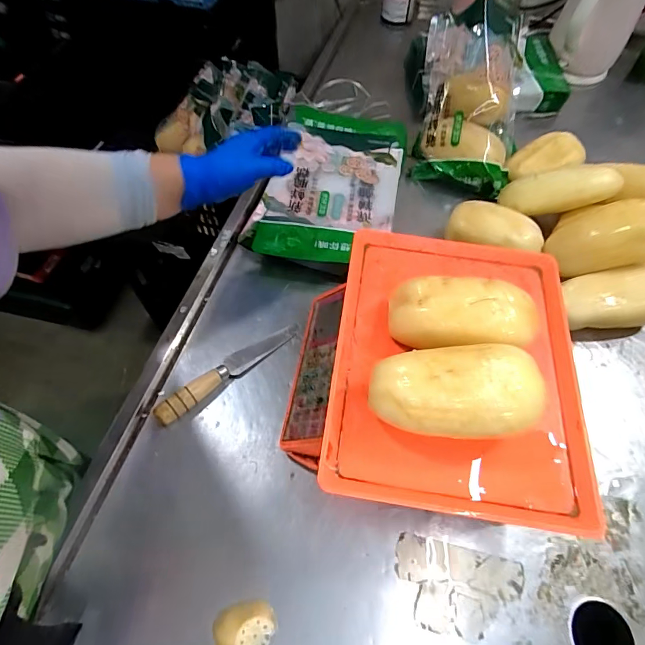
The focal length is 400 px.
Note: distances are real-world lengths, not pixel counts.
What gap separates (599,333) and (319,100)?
2.194 feet

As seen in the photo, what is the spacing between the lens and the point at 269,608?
15.63 inches

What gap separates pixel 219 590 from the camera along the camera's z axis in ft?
1.370

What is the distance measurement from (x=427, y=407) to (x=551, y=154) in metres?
0.591

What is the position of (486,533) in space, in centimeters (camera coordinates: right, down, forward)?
(17.8, 22.9, 43.6)

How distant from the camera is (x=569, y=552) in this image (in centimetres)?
42.9

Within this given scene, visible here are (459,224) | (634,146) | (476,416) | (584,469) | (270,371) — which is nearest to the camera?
(476,416)

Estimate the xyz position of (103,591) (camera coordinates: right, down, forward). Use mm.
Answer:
(-223, 274, 410)

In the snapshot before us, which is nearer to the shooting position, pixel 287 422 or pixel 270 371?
pixel 287 422

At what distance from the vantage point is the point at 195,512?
0.455 meters

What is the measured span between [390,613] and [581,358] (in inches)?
15.95

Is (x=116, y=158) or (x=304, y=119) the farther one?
(x=304, y=119)

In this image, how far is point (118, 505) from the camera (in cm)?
45.1

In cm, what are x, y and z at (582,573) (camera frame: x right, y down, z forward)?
(27.1, 26.2, 42.0)

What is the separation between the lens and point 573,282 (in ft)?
1.852

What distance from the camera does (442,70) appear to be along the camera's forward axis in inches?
27.28

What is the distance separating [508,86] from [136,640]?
0.890m

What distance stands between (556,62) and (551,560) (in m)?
1.011

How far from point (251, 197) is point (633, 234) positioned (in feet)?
1.773

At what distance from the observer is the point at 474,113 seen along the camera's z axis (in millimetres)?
664

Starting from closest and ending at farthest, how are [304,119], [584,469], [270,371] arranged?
[584,469] < [270,371] < [304,119]

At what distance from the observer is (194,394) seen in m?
0.490

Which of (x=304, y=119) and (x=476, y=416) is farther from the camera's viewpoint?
(x=304, y=119)
